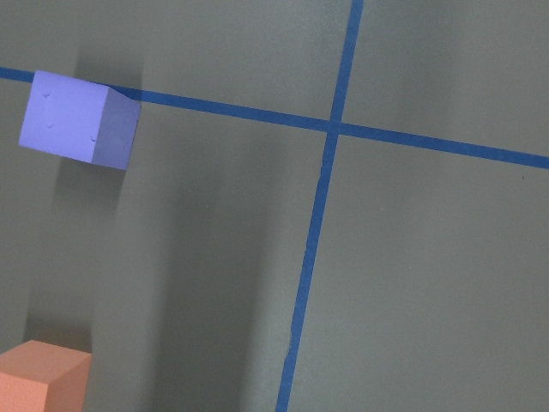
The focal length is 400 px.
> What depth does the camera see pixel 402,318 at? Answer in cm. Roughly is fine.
34 cm
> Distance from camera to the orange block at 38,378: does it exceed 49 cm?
No
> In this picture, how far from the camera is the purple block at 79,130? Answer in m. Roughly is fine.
0.30 m
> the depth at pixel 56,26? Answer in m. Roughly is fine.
0.36 m
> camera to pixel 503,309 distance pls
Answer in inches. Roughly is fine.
13 in
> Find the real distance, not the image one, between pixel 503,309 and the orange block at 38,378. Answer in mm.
383 mm
